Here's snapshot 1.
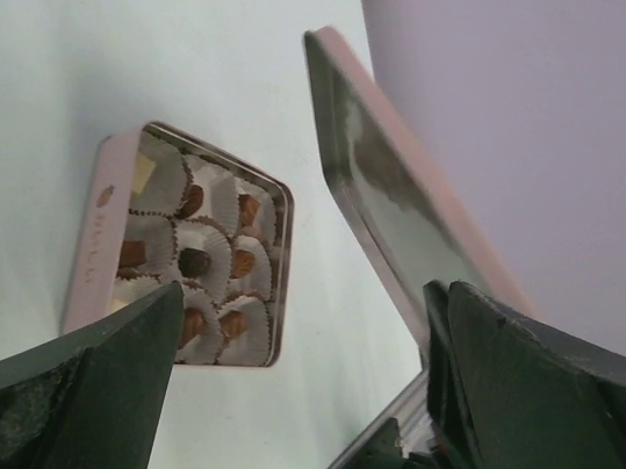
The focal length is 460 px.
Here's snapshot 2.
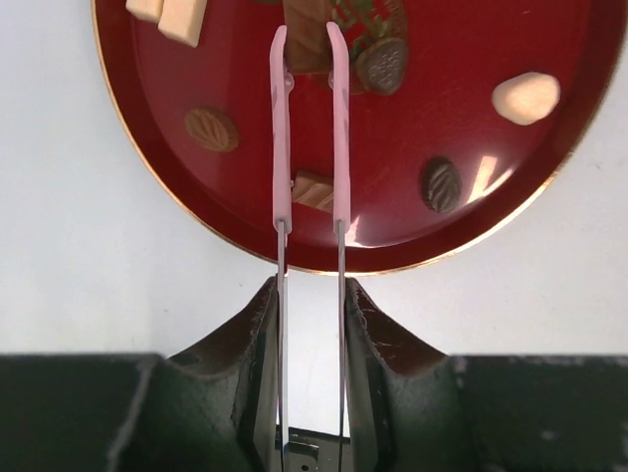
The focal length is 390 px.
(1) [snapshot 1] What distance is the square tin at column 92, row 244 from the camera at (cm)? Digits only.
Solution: 33.2
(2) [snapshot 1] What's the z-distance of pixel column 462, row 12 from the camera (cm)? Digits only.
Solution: 73.5
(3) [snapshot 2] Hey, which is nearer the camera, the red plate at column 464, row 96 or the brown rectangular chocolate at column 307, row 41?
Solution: brown rectangular chocolate
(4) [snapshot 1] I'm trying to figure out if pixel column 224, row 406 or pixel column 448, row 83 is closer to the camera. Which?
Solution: pixel column 224, row 406
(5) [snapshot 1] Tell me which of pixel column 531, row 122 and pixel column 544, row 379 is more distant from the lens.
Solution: pixel column 531, row 122
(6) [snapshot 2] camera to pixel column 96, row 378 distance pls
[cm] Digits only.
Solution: 3.4
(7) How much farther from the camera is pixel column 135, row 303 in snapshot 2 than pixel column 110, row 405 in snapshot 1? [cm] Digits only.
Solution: 21.1
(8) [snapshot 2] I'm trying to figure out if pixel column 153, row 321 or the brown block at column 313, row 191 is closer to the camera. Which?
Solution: brown block at column 313, row 191
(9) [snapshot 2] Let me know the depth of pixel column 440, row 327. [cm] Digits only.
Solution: 29.4
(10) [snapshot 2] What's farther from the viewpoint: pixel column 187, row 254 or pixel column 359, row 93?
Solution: pixel column 187, row 254
